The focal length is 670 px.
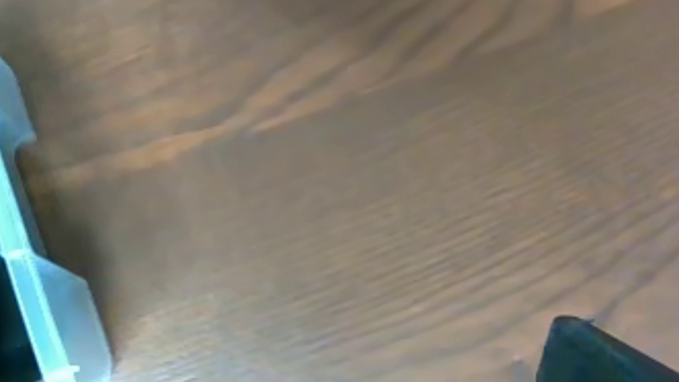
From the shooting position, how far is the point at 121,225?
1.382 ft

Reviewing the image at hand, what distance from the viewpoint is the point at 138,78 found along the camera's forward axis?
43.8 centimetres

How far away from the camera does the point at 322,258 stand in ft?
1.387

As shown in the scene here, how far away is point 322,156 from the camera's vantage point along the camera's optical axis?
1.423ft

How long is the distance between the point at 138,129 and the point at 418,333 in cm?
21.9

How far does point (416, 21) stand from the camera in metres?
0.452

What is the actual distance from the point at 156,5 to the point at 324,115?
14.3 centimetres

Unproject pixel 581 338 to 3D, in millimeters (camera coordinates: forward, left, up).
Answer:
(96, -31, -19)

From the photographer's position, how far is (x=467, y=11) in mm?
454

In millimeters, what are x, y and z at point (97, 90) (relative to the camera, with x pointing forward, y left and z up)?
(435, 167, 68)

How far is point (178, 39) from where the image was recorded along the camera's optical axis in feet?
1.456

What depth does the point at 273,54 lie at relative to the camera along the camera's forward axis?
0.444 meters

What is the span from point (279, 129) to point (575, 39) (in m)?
0.198

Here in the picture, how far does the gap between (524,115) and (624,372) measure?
0.371 meters

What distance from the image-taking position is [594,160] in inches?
17.28

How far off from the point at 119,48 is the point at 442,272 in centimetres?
25.9

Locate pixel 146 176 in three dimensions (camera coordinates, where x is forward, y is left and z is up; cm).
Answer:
(42.7, 12.8, 0.9)

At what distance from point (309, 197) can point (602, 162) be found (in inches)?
7.00
